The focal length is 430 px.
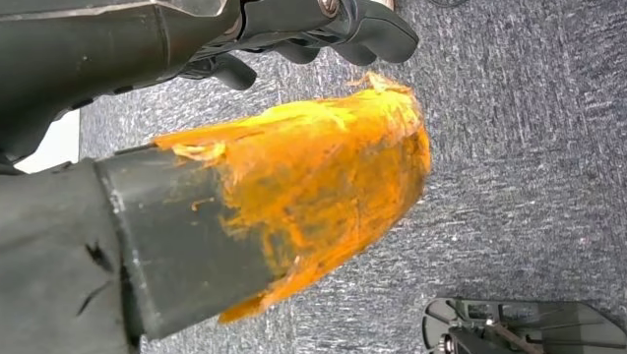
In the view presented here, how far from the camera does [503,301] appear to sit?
1.727 ft

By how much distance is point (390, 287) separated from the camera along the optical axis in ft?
2.060

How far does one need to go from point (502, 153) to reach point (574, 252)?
0.142m

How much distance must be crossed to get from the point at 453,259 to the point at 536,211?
12.2 cm

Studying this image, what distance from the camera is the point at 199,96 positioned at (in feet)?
2.905

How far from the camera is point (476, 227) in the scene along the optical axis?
0.560m

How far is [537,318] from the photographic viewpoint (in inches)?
19.67

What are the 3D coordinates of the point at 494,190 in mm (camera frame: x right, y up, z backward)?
(233, -17, -549)

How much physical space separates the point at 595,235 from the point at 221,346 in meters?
0.659

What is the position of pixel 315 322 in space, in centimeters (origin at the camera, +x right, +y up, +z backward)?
(0.3, -24.0, -70.1)

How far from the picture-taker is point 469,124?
1.877ft

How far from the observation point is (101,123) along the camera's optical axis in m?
1.101

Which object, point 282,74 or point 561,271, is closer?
point 561,271

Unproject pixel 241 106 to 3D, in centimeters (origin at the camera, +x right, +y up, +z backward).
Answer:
(-13.9, 13.5, -81.4)

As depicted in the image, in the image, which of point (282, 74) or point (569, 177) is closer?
point (569, 177)

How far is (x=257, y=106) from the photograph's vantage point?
791 millimetres

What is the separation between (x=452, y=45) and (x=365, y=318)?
41.8 centimetres

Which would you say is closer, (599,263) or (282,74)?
(599,263)

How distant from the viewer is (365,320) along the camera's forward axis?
0.648 meters

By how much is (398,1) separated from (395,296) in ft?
1.449

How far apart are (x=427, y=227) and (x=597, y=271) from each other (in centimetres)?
20.3
